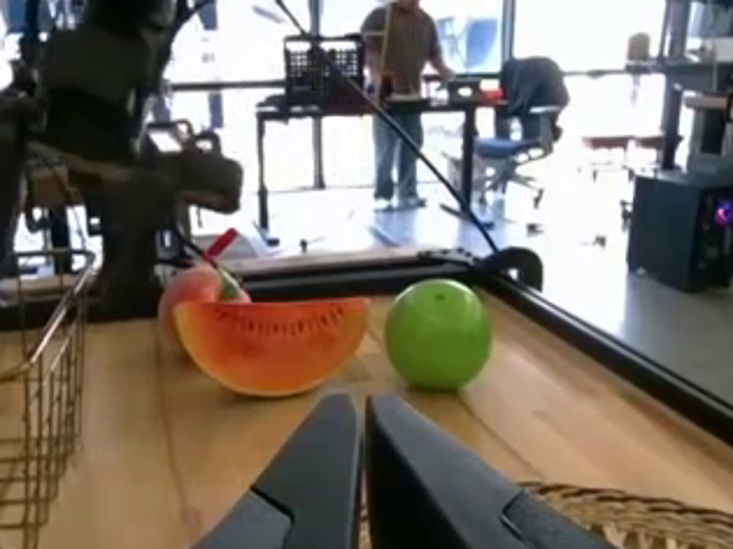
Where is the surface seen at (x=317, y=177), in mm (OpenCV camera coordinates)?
(-307, -584, 4648)

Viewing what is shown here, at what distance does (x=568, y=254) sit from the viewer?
475.4cm

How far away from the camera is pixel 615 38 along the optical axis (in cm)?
498.6

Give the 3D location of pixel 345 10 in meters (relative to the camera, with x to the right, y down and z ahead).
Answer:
(-0.141, -1.640, 4.800)

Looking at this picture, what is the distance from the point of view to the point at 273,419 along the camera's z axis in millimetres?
528

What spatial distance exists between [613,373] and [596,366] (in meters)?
0.015

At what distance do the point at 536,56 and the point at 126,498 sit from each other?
4735 mm

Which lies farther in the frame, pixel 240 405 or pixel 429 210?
pixel 429 210

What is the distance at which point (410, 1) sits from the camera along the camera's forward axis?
4554mm

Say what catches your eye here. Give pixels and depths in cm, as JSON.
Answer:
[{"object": "red slice", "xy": [271, 343], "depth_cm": 54.7}, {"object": "apple", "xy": [440, 331], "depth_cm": 55.3}, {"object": "mat", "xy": [680, 540], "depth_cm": 38.7}]

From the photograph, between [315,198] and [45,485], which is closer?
[45,485]

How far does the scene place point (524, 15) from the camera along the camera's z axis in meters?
4.932

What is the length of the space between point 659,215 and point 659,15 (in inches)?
64.10

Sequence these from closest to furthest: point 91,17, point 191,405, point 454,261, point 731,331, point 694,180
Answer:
point 91,17 → point 191,405 → point 454,261 → point 731,331 → point 694,180

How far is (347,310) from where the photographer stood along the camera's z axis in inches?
22.38

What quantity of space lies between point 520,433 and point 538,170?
4620mm

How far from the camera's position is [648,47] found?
503.6cm

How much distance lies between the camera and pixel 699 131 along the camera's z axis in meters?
4.307
